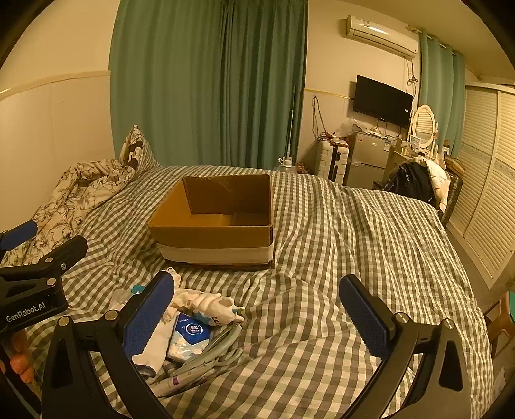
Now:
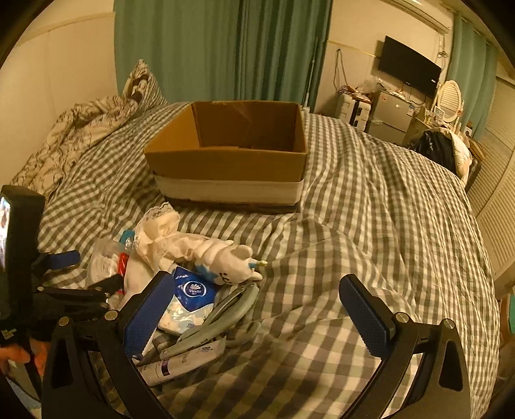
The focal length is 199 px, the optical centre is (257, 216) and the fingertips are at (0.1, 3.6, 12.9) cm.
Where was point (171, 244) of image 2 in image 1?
[175, 297]
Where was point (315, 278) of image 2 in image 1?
[281, 317]
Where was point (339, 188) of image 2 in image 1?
[307, 243]
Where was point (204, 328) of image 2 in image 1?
[202, 355]
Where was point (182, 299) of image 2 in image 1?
[185, 336]
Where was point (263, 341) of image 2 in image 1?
[244, 360]
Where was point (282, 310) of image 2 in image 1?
[258, 340]
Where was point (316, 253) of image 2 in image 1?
[282, 299]
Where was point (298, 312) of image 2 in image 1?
[268, 341]
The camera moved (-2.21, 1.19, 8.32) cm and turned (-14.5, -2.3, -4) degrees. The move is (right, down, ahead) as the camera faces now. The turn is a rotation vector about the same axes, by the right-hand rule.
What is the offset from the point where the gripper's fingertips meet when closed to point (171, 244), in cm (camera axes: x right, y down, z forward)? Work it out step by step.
Match in image 1: (175, 297)
Lens distortion: too large to triangulate
Depth ≈ 19.4 cm
Right of the camera ≈ -9.0 cm
Down from the camera ≈ 2.9 cm
From the fingertips = (right, down, depth) - fingertips = (-9.0, 2.9, 19.4) - (0.1, 3.6, 12.9) = (-9.1, -0.7, 6.5) cm
Would closing now pinch that exact spot? no
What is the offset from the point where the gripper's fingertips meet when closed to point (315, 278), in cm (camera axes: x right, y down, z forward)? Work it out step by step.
Match in image 1: (281, 317)
Lens distortion: too large to triangulate
Depth ≈ 18.6 cm
Right of the camera ≈ 5.9 cm
Down from the camera ≈ 6.2 cm
From the fingertips = (right, down, depth) - fingertips = (5.9, 6.2, 18.6) - (0.1, 3.6, 12.9) = (5.8, 2.6, 5.7) cm
Would closing now pinch that exact spot? no
